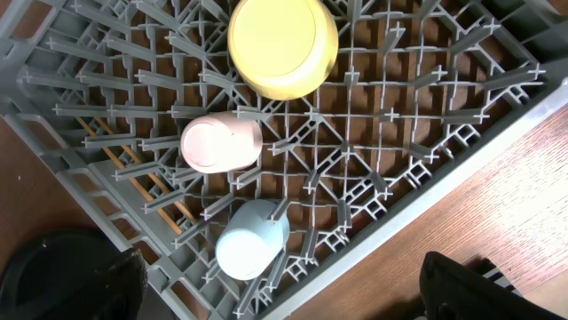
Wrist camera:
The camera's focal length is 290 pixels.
Question: Follow the gripper's pointing line: does it get within 2.9 cm of the pink cup seen at x=222, y=138? Return JSON.
Answer: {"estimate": false}

Question: Would the hand remain short of the pink cup seen at x=222, y=138 following a 14 cm forward move along its axis? Return JSON.
Answer: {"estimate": true}

